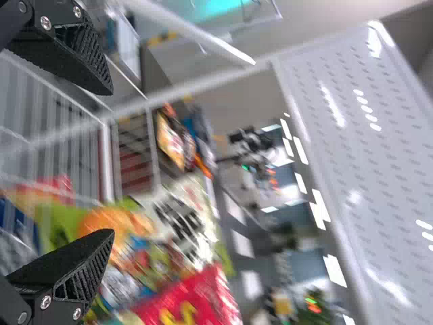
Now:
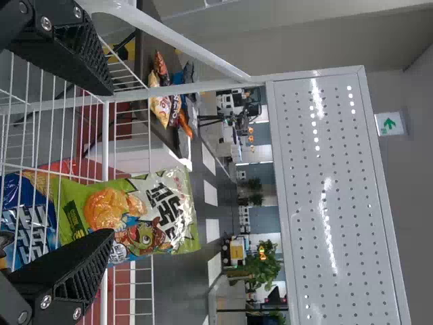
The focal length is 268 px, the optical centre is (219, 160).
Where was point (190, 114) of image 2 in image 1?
[204, 154]
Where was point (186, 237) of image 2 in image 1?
[214, 260]
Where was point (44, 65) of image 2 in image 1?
on the gripper
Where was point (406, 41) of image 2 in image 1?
[408, 48]
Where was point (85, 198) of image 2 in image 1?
[77, 221]
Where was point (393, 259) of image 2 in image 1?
out of view
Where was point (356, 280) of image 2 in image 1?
out of view
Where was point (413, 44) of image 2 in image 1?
[417, 49]
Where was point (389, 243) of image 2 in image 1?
out of view
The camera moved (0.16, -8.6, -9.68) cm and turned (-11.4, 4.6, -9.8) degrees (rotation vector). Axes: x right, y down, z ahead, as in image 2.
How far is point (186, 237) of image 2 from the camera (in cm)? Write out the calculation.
Same point in image 1: (214, 260)
Lens distortion: small
Corrected for the turn = (214, 260) rotated by (11.4, -4.6, 9.8) degrees = (181, 199)
Parallax in y = 199 - 237 = -38 px
Pixels from centre = 199 - 160 = 39 px
Depth = (focal length × move down - pixels from centre × move ahead) / parallax = (268 × (-8.6) - 39 × (-9.68)) / (-38) = (-2304.8 - (-377.52)) / (-38) = -1927.28 / (-38) = 50.7 cm
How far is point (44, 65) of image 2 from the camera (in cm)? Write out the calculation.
Same point in image 1: it moves with the camera, so can't triangulate
Estimated depth ≈ 12.0 cm
